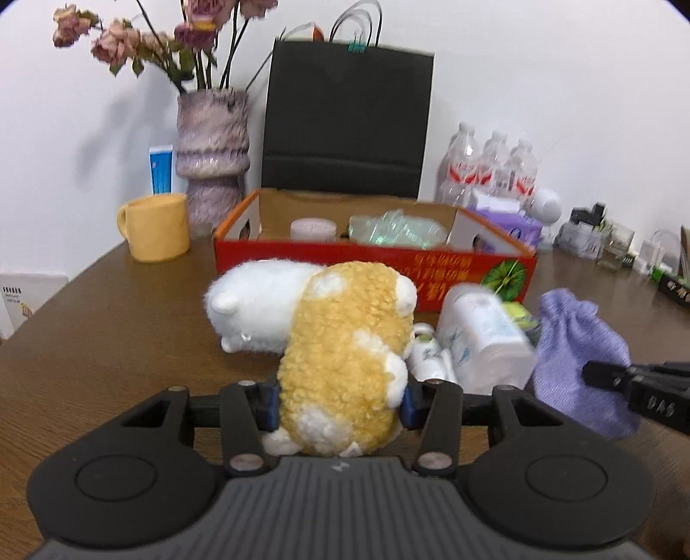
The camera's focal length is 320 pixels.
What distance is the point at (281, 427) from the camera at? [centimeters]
Around 10.6 centimeters
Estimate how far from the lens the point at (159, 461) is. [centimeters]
Around 5.3 centimeters
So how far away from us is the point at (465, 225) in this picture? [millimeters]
Around 473 millimeters
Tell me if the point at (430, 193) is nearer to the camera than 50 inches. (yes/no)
Yes
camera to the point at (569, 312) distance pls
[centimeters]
Around 21.7 centimeters
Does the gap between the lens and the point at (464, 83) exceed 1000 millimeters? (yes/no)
No
